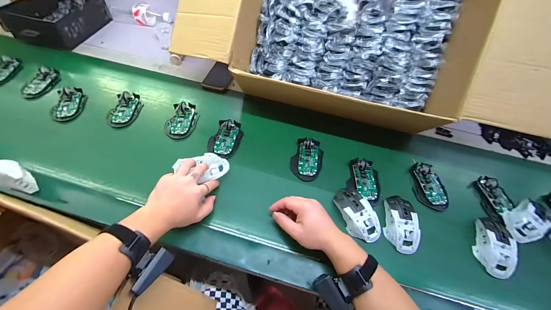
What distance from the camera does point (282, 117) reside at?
0.74 m

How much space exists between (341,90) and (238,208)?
414 millimetres

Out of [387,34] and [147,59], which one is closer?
[387,34]

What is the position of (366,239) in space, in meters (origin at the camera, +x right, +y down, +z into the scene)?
(0.179, 0.166, 0.460)

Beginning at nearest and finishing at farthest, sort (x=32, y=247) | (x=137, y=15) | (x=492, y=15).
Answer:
(x=492, y=15) → (x=32, y=247) → (x=137, y=15)

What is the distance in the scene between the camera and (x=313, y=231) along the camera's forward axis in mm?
411

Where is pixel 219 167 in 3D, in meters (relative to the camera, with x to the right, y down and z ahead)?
(-0.128, 0.028, 0.527)

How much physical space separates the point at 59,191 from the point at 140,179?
182mm

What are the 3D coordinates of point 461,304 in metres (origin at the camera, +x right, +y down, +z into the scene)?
(0.332, 0.267, 0.418)

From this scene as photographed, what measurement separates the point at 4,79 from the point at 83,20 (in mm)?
287

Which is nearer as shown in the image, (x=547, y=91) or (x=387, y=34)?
(x=547, y=91)

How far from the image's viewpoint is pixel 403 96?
0.60 meters

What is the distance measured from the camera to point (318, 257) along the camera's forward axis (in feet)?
1.49

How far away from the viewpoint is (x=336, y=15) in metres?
0.61

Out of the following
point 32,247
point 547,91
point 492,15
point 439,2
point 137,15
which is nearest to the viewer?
point 547,91

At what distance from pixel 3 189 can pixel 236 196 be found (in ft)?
1.56

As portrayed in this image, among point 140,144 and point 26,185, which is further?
point 140,144

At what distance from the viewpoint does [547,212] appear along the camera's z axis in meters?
0.49

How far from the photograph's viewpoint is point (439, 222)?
51.3 centimetres

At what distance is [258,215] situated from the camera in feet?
1.64

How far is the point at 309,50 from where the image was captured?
0.63 m

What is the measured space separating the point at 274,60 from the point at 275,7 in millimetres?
139

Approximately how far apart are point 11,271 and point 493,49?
1.27 m
